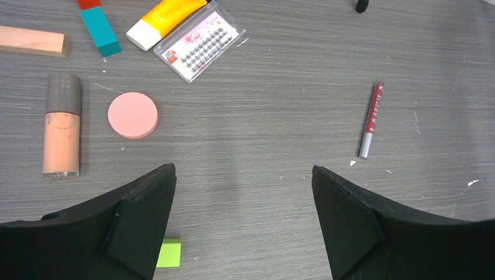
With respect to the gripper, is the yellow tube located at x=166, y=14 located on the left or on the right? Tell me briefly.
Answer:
Left, no doubt.
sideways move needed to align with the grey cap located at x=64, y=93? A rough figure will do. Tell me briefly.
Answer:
Probably 8 in to the left.
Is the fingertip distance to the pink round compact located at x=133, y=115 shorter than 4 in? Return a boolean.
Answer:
False
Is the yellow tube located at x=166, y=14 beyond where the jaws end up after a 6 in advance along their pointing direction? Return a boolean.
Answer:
True
